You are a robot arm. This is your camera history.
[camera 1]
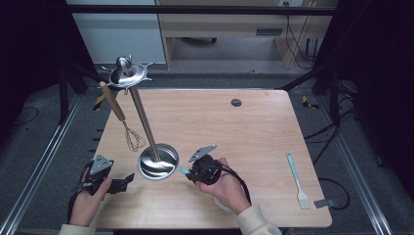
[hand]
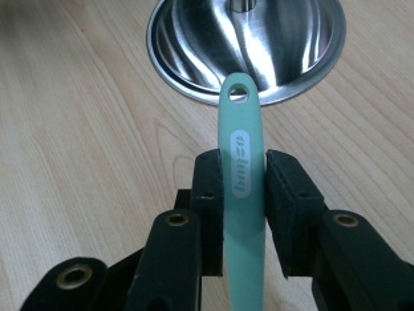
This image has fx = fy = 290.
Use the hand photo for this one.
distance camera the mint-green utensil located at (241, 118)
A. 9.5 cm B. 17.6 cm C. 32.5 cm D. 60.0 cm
A
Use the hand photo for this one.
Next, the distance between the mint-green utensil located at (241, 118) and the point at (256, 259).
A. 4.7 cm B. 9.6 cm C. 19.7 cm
A
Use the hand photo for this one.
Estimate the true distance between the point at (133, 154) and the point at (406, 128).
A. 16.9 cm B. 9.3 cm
A
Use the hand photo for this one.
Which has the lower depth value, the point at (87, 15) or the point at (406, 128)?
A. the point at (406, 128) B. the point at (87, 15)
A
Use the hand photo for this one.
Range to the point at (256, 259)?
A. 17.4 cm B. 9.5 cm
B
